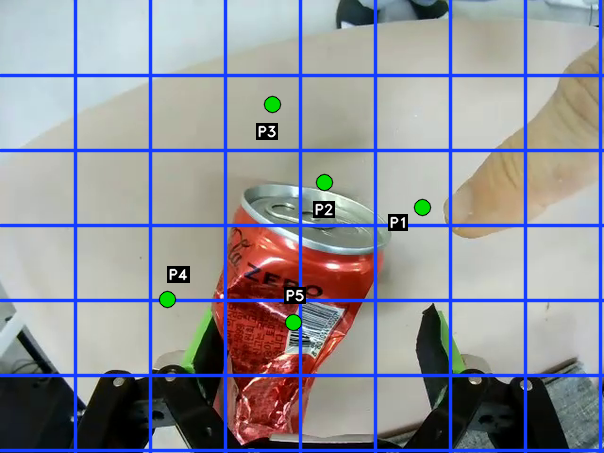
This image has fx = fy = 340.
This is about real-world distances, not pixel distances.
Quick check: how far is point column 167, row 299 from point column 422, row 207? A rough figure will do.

My estimate is 13 centimetres.

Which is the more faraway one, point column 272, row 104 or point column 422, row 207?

Point column 422, row 207, I'd say.

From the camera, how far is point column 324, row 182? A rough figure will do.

Estimated at 15 centimetres.

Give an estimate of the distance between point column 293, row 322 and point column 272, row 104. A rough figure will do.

Approximately 8 centimetres.

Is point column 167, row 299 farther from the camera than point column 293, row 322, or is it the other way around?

That would be point column 167, row 299.

